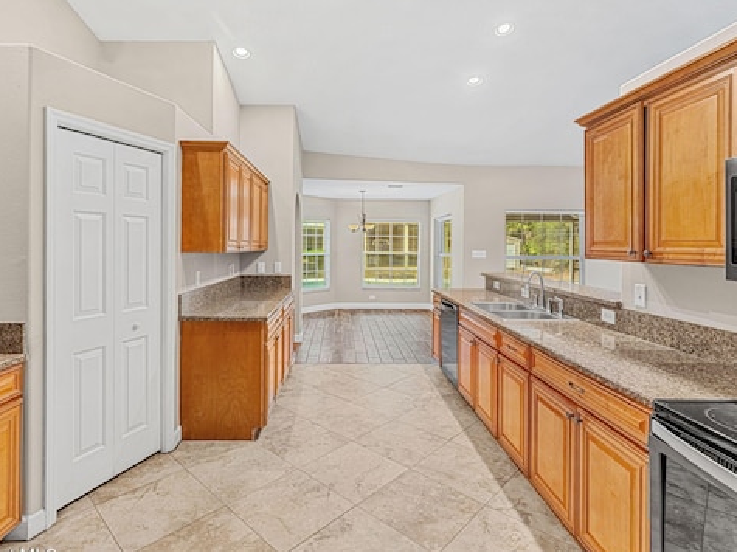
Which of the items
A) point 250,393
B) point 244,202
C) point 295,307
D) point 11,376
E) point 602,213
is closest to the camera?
point 11,376

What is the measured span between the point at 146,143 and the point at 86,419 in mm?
1690

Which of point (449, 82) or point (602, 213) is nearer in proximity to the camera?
point (602, 213)

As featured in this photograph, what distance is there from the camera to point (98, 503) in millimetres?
2193

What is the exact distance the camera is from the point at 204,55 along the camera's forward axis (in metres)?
3.52

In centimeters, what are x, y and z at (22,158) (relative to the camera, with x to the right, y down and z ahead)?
(-172, -58, 184)

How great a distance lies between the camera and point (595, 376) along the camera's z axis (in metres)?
1.78

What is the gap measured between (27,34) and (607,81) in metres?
5.43

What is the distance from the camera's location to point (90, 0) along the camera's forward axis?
296 cm

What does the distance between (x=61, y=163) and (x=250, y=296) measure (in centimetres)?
241

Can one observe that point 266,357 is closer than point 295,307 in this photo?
Yes

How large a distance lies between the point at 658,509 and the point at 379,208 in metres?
8.21

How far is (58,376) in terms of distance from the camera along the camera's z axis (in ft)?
6.67

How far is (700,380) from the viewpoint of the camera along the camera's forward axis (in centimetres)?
172

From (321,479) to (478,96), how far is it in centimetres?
441

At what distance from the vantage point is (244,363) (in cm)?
294

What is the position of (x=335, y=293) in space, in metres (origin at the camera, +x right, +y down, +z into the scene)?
(-0.81, 0.40, 9.41)

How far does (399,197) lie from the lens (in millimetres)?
8865

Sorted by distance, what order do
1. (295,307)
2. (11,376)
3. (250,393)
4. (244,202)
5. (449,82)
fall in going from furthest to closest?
(295,307) > (449,82) > (244,202) > (250,393) > (11,376)

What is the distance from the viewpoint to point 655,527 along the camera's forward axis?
4.89 feet

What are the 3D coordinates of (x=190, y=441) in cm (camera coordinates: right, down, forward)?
(-132, 120, 292)

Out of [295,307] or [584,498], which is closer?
[584,498]

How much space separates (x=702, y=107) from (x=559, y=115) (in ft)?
13.2
